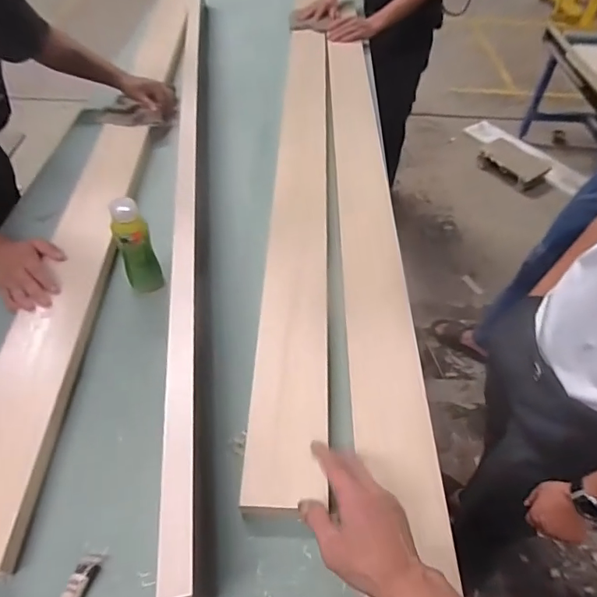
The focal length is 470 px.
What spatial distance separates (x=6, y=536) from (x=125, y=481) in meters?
0.137

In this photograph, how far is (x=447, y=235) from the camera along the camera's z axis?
86.01 inches

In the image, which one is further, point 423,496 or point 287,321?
point 287,321

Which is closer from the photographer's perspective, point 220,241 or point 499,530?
point 220,241

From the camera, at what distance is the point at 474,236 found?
2.102m

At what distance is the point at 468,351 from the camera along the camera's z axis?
1798 mm

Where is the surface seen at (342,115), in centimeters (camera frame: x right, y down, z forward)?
(11.3, -47.0, 119.7)

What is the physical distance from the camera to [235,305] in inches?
32.86

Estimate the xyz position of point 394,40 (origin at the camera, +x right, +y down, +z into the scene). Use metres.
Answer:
(0.365, -0.978, 1.763)

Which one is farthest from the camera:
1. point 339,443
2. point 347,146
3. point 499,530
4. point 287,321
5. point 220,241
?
point 499,530

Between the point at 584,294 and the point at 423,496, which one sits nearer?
the point at 423,496

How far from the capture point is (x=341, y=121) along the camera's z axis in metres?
1.179

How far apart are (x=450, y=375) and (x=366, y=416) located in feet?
4.137

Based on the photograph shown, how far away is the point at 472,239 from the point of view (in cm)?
210.5

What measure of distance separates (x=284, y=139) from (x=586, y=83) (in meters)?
1.718

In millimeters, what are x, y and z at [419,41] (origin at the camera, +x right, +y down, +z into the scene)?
(457, -968, 1755)

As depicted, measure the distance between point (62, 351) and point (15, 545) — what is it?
0.865 feet

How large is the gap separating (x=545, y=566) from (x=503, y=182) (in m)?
1.952

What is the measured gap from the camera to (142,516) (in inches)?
23.42

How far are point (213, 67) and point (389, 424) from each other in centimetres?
128.4

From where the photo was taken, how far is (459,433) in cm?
160.8

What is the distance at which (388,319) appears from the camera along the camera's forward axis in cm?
76.5

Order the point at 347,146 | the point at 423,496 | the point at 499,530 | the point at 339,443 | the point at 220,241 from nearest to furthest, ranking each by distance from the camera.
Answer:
the point at 423,496 → the point at 339,443 → the point at 220,241 → the point at 347,146 → the point at 499,530
